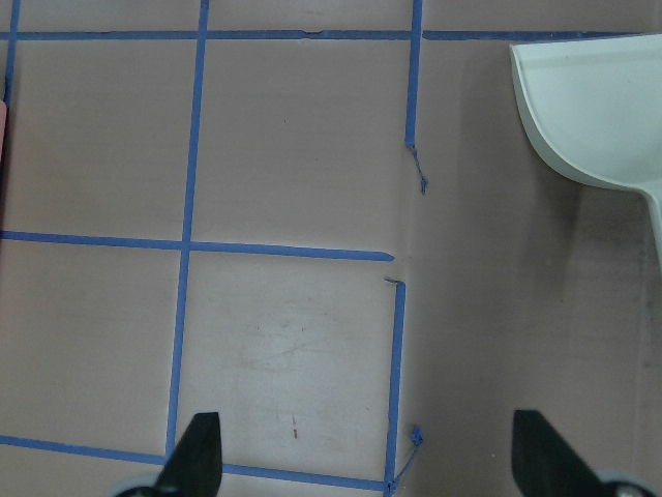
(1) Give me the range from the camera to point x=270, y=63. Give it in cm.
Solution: about 53.5 centimeters
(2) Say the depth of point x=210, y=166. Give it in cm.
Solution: about 53.8 centimeters
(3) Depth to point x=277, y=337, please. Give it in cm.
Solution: about 51.9 centimeters
